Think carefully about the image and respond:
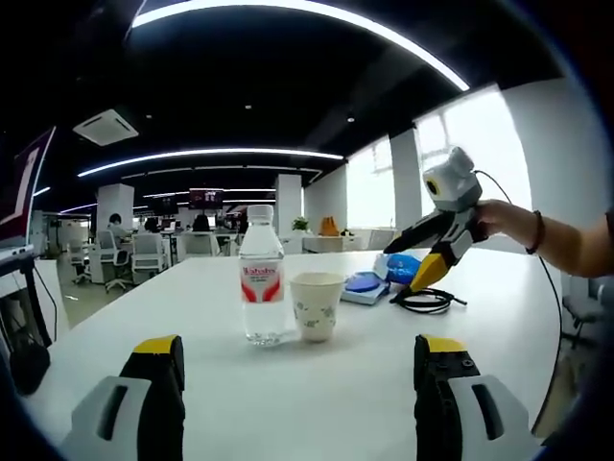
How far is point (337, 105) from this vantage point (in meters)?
2.629

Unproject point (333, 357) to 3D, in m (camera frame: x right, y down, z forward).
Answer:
(0.035, 0.135, 0.216)

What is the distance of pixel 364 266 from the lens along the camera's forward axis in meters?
0.786

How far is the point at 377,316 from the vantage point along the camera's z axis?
32.4 cm

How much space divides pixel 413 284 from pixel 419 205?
3016mm

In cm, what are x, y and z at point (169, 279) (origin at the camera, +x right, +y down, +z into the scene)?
(-43.8, 11.1, 55.4)

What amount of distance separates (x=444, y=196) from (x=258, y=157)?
525.3cm

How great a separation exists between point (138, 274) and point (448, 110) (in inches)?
201.29

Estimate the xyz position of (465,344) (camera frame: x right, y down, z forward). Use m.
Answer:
(0.221, 0.136, 0.187)

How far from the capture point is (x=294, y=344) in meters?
0.250

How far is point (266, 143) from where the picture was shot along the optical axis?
3.968 meters

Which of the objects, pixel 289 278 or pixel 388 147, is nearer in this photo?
pixel 289 278

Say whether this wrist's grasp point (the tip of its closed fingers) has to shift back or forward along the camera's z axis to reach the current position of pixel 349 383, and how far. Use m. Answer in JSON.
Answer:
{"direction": "forward", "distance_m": 0.042}

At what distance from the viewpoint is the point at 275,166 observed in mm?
5185

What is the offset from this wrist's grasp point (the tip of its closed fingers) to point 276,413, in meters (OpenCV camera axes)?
(-0.020, 0.092, 0.003)

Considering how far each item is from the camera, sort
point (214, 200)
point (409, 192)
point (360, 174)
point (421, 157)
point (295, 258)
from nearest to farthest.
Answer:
point (295, 258), point (421, 157), point (409, 192), point (214, 200), point (360, 174)

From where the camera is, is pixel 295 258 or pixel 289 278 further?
pixel 295 258

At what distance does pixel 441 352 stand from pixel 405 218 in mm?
3368

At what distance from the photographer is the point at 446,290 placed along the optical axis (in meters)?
0.413

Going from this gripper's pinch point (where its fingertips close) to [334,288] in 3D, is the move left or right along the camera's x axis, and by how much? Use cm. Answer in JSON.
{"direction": "right", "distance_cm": 4.0}

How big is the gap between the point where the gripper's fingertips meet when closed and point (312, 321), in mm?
131

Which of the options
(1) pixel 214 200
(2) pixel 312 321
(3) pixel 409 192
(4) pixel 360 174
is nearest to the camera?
(2) pixel 312 321

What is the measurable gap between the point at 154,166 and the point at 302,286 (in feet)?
19.418

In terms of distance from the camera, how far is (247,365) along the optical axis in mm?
197

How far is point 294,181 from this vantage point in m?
5.720

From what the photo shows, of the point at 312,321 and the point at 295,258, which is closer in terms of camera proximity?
the point at 312,321

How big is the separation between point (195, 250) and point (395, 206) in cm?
320.9
